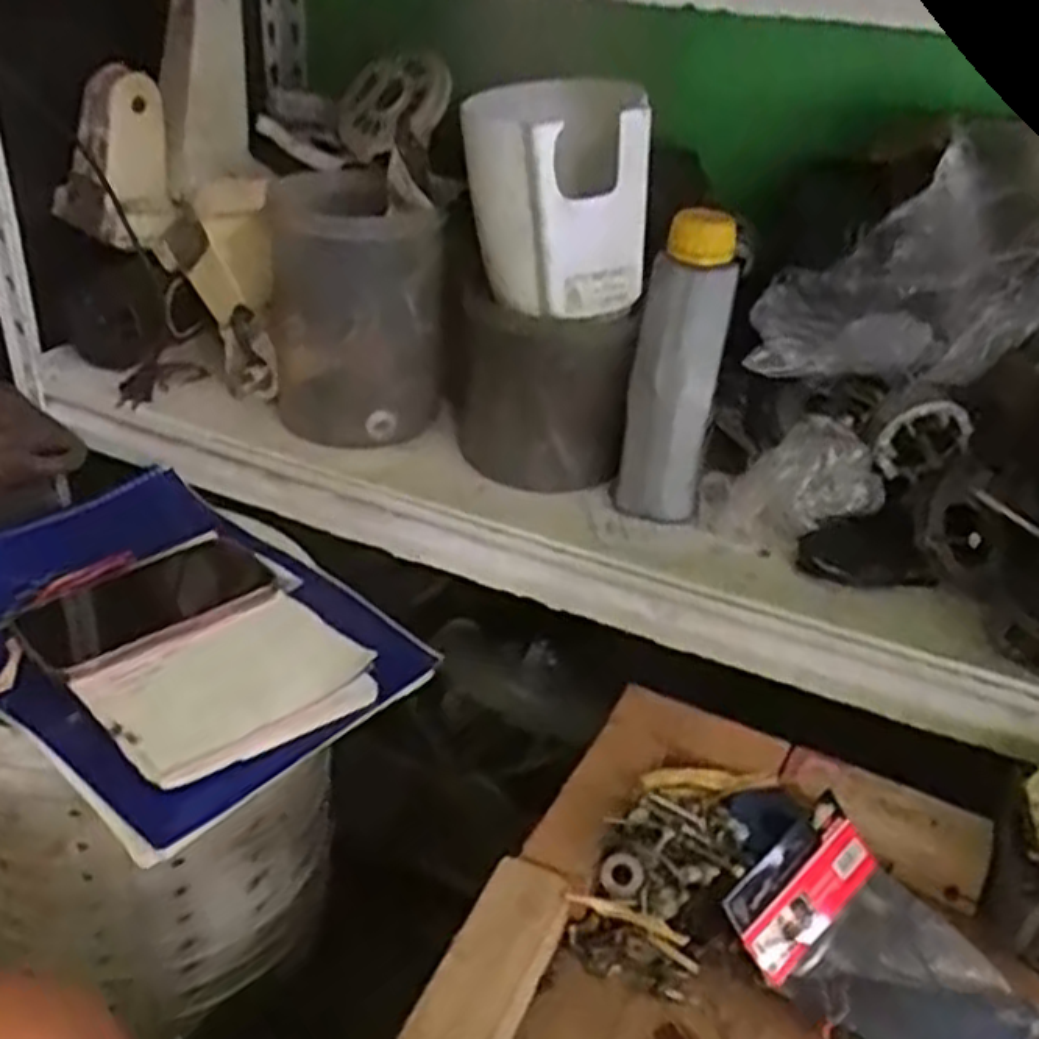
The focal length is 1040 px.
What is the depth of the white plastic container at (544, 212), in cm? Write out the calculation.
Edges: (555, 79), (555, 319)
Actual size: about 16.1 cm
Size in pixels = 319 - 79 = 240 px
Depth = focal length * actual size / size in pixels = 1040 * 16.1 / 240 = 69.8 cm
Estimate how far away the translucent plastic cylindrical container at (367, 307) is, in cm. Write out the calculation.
Edges: (355, 169), (355, 447)
Actual size: about 22.0 cm
Size in pixels = 447 - 169 = 278 px
Depth = focal length * actual size / size in pixels = 1040 * 22.0 / 278 = 82.3 cm
